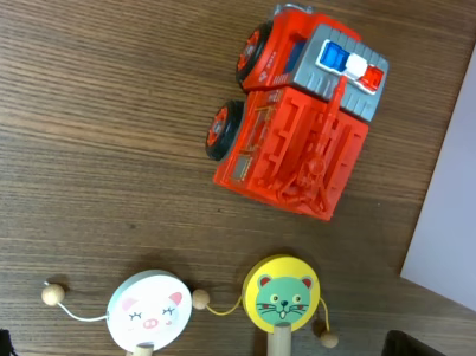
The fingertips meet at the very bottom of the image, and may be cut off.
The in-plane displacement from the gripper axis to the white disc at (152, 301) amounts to 2.5 cm to the left and 6.5 cm down.
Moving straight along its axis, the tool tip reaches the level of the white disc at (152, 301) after 9.9 cm.
